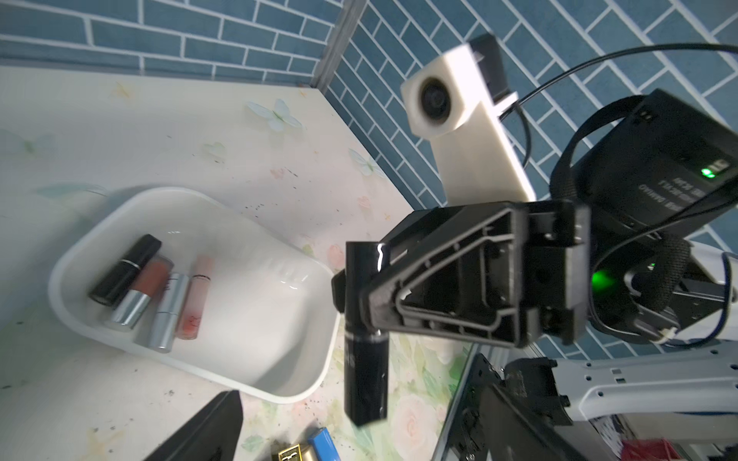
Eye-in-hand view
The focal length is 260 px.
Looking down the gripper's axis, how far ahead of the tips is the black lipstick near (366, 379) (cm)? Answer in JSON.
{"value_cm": 1.3}
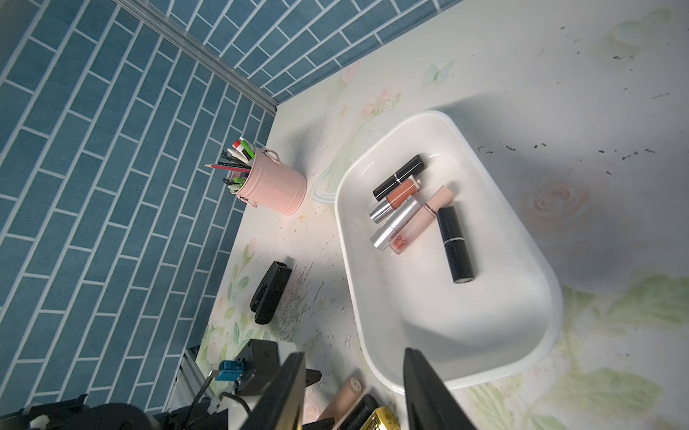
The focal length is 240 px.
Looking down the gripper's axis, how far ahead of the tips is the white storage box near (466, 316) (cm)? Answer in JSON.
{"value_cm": 11.3}
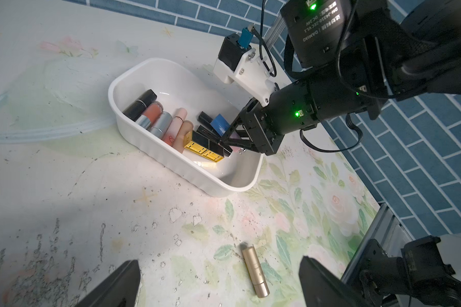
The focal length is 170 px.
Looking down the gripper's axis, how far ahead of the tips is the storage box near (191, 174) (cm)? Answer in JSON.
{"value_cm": 16.4}
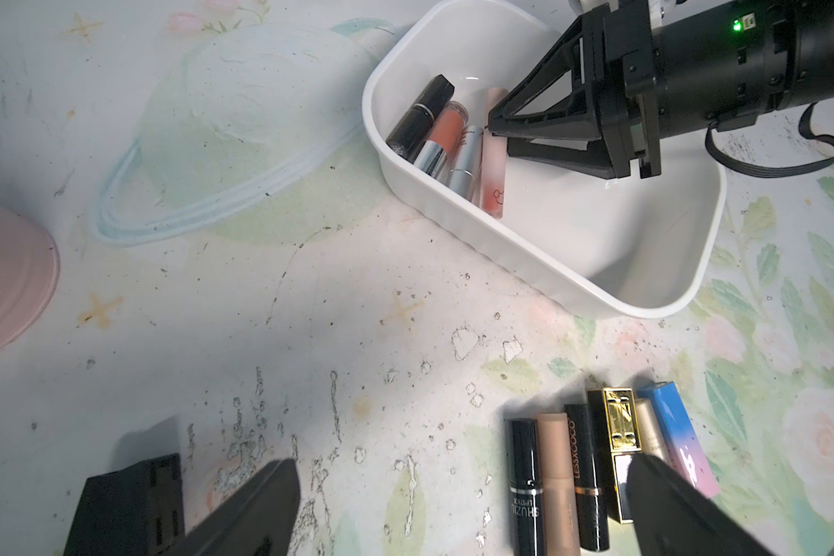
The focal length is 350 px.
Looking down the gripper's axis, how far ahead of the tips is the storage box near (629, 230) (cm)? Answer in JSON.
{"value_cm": 22.1}
